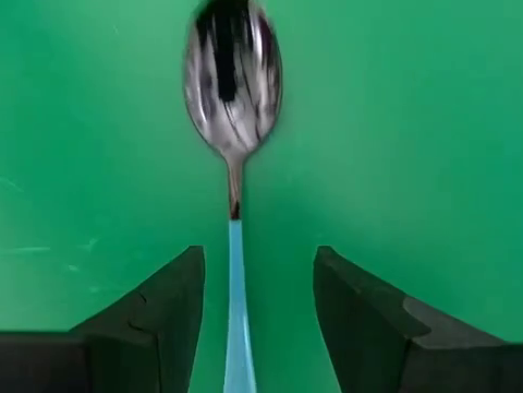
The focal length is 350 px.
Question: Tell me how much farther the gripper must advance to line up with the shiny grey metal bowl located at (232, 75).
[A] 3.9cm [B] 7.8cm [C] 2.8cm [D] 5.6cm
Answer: [C]

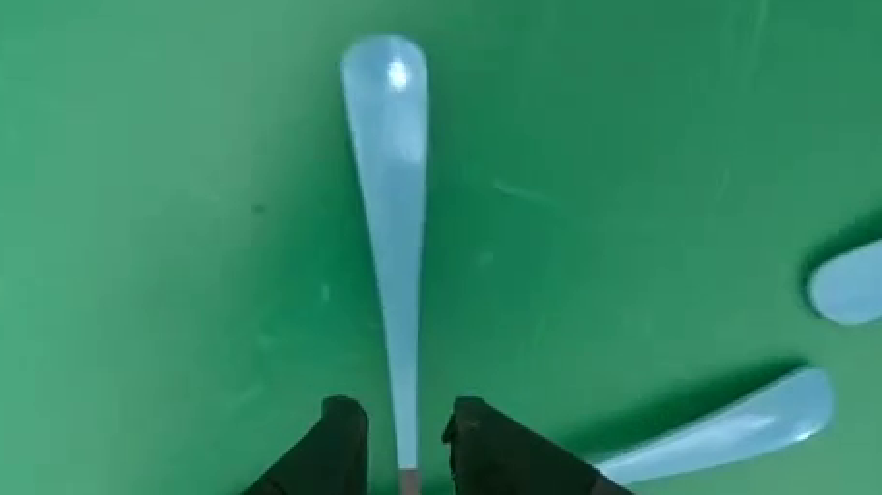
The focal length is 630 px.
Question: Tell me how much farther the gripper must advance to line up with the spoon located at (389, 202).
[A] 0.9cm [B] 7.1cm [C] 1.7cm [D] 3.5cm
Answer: [D]

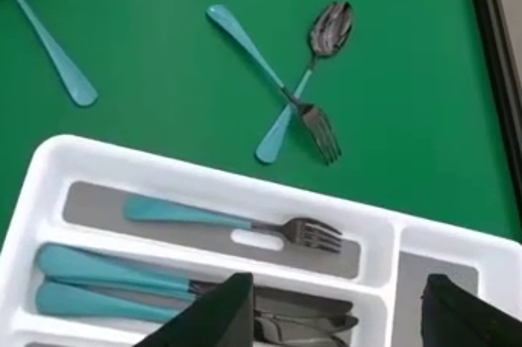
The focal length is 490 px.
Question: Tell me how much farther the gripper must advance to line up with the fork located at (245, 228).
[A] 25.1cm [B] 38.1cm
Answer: [A]

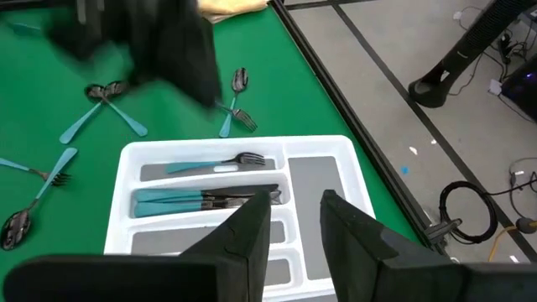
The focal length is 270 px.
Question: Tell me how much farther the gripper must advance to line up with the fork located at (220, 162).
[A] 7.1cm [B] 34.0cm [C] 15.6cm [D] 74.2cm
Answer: [B]

